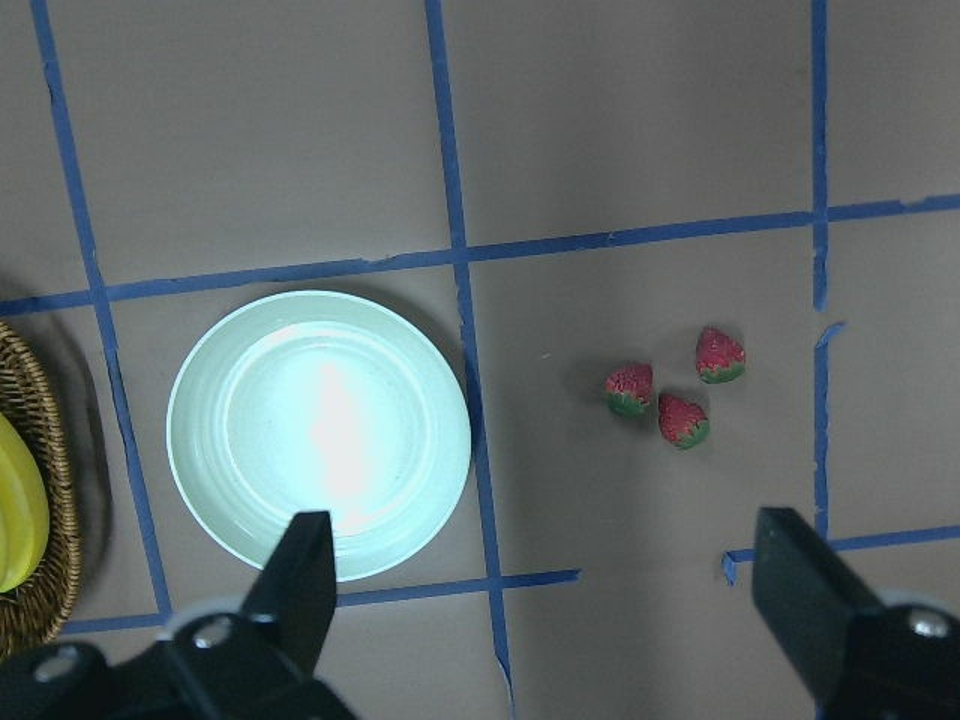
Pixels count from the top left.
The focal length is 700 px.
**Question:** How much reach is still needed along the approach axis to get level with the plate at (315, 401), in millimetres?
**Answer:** 301 mm

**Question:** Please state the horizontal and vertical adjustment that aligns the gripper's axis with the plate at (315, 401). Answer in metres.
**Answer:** left: 0.136 m, down: 0.054 m

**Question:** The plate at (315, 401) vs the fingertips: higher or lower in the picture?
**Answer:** higher

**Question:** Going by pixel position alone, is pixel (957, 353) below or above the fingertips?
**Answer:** above

